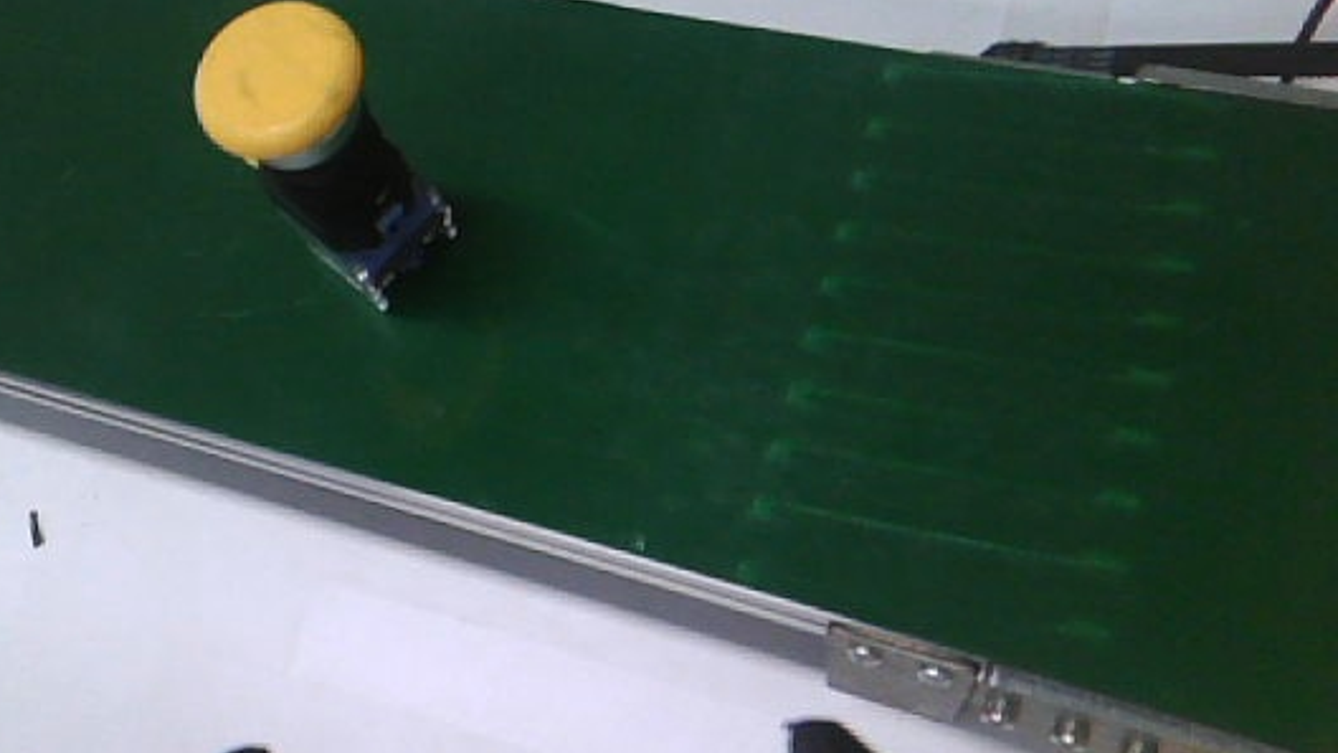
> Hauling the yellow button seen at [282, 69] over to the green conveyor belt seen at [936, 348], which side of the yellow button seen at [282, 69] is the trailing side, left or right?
left
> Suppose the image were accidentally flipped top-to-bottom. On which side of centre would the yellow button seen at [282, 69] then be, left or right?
left
